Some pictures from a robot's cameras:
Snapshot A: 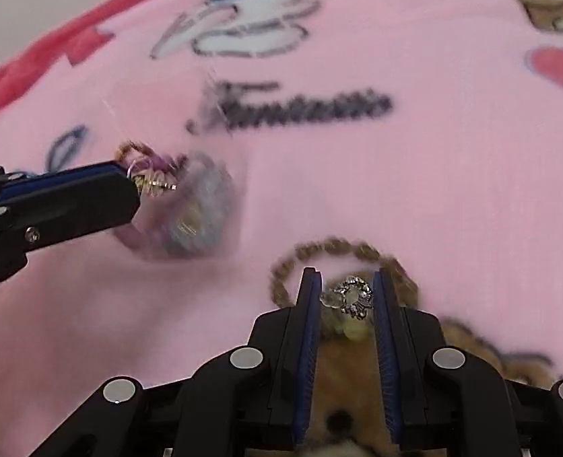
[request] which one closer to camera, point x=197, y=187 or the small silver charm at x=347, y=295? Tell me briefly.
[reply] Should be the small silver charm at x=347, y=295.
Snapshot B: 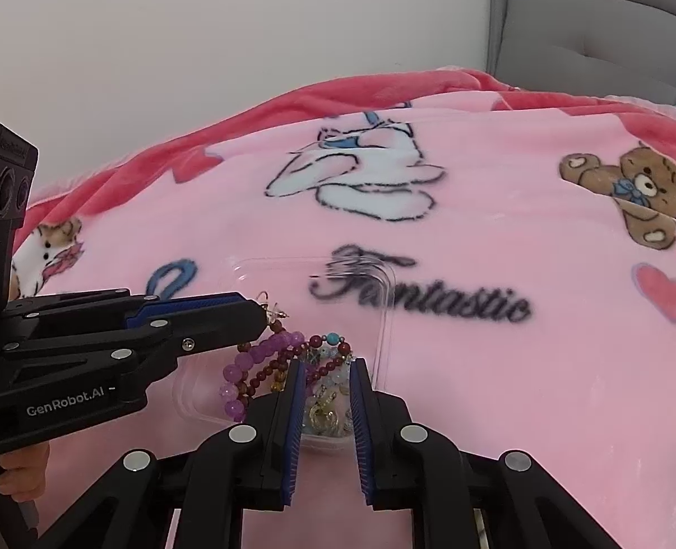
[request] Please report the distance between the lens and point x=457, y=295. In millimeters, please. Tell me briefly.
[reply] About 237 mm from the camera.
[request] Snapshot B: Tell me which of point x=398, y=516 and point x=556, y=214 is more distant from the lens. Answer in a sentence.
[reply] Point x=556, y=214 is the more distant one.
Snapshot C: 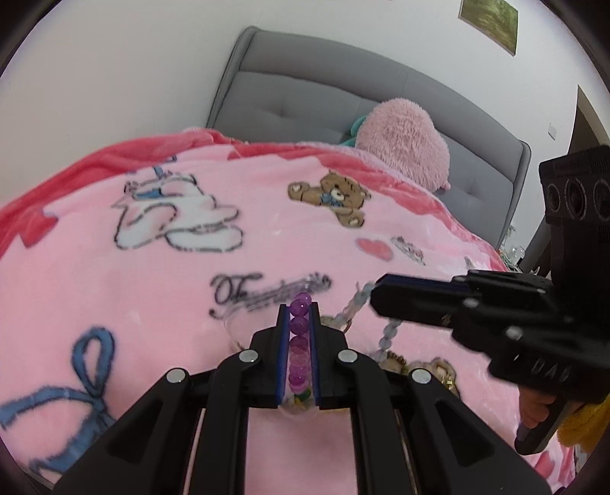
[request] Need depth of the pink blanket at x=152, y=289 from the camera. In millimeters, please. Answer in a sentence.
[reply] It's roughly 206 mm from the lens.
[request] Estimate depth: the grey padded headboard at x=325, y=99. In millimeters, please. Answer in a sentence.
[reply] It's about 799 mm away.
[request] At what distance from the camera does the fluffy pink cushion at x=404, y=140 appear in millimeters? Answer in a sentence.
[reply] It's 679 mm away.
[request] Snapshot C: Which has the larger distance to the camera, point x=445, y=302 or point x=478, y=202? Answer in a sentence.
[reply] Point x=478, y=202 sits farther back.
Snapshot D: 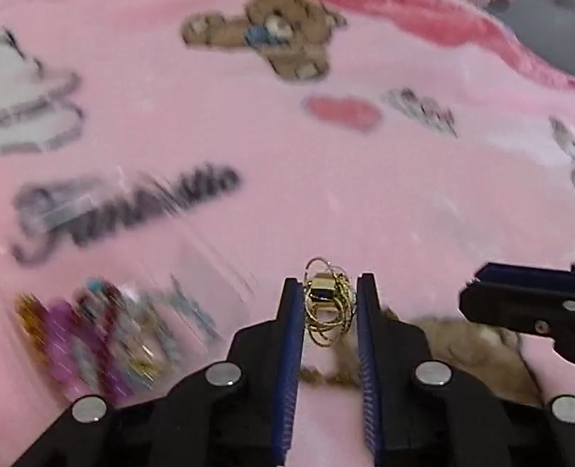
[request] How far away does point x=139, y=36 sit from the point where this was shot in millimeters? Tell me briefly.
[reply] Maybe 443 mm.
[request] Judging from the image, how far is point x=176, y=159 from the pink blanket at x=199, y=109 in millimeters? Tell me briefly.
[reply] ~76 mm
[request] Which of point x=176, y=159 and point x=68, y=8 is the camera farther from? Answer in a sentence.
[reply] Point x=68, y=8 lies farther out.
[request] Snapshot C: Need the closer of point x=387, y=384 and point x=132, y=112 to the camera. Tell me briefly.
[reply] Going with point x=387, y=384.
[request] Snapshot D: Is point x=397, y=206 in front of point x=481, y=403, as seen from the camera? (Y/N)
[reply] N.
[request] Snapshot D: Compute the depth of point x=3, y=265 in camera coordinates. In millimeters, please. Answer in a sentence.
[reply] I'd say 214 mm.
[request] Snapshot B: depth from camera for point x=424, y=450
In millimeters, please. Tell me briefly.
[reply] Looks like 71 mm.
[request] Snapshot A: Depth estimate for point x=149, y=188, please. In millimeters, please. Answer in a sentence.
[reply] I'd estimate 264 mm.
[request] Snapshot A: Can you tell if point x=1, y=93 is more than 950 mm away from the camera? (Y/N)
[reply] N.
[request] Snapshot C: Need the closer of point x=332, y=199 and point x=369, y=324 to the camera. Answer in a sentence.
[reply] Pretty sure it's point x=369, y=324.
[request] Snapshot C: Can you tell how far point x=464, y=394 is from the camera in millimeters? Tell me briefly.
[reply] 216 mm, roughly.
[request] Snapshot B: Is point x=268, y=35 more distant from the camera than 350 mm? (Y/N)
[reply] Y.
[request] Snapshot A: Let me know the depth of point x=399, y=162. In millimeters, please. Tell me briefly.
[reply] 245 mm from the camera.
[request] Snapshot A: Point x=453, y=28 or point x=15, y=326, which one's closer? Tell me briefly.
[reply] Going with point x=15, y=326.
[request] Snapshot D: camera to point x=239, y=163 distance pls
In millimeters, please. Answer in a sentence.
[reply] The depth is 322 mm.
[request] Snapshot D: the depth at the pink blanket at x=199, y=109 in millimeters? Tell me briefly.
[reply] 362 mm or so.
